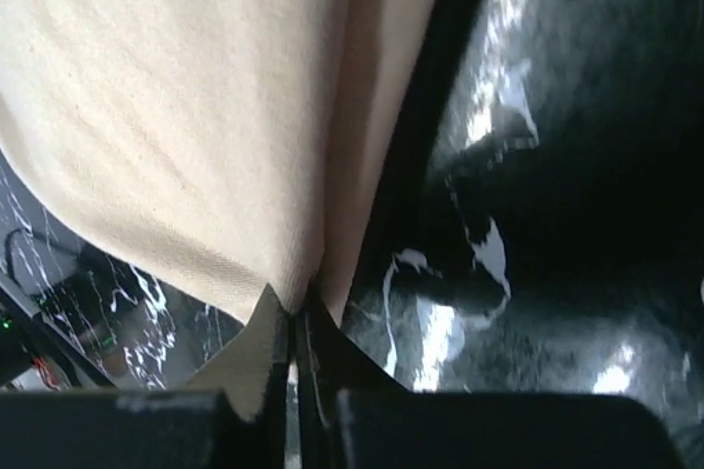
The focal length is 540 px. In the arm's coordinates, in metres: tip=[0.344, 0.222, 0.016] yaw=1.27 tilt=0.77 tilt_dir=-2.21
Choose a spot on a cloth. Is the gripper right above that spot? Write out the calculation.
Cloth: pixel (185, 58)
Spot straight below the gripper: (315, 277)
Offset right in the picture ≈ -0.030 m
Offset up in the picture ≈ 0.060 m
Picture right, in the arm's axes = (cos(yaw), sin(yaw)) = (cos(1.27), sin(1.27)) = (0.296, 0.955)
Picture up, in the arm's axes = (-sin(yaw), cos(yaw)) = (-0.955, 0.296)
Move = offset right * picture right + offset up * picture up = -0.030 * (0.296, 0.955) + 0.060 * (-0.955, 0.296) = (-0.066, -0.011) m
Target = tip + move = (0.344, 0.222) + (-0.066, -0.011) = (0.278, 0.211) m
Distance to move = sqrt((-0.066)^2 + (-0.011)^2) = 0.067 m
Lined up (within 0.02 m)? 0.067 >= 0.02, so no
